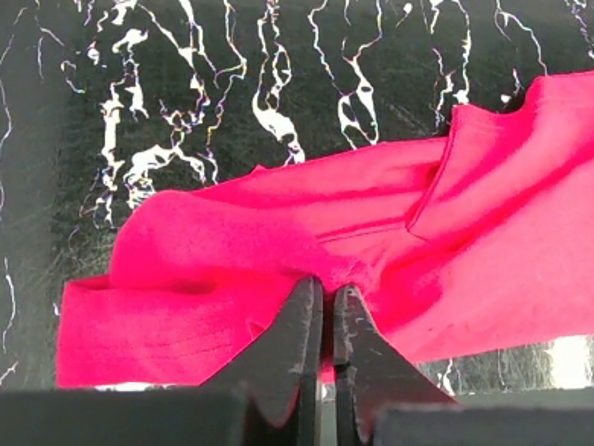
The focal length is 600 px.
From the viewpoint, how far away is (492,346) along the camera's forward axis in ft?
1.196

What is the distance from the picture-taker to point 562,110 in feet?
1.206

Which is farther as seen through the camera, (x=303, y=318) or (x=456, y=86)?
(x=456, y=86)

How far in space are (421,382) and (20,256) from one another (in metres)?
0.324

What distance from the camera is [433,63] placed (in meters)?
0.394

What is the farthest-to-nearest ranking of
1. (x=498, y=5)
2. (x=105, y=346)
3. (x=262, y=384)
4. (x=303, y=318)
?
1. (x=498, y=5)
2. (x=105, y=346)
3. (x=303, y=318)
4. (x=262, y=384)

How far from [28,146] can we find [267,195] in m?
0.146

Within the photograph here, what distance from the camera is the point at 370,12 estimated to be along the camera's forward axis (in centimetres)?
39.4

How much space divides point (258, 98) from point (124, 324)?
23.1cm

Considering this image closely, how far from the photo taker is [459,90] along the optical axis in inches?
15.48

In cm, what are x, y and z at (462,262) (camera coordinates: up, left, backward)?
(-2.3, -9.6, -34.0)

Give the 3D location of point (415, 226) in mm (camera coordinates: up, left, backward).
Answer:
(-2, -70, -347)

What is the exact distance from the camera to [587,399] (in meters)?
0.378

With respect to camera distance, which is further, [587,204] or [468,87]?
[468,87]

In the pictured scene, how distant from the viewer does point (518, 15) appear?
15.89 inches

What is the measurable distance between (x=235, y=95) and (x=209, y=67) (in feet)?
0.078

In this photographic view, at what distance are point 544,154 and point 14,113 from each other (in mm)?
323

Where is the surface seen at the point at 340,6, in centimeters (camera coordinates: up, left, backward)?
(14.3, -2.9, -39.2)

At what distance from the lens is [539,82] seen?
0.374 metres

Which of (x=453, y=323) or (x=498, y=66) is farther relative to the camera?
(x=498, y=66)

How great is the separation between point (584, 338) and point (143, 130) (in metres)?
0.315

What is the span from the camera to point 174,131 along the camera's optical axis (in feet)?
1.223

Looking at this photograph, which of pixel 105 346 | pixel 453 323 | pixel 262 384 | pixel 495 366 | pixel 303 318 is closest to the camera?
pixel 262 384
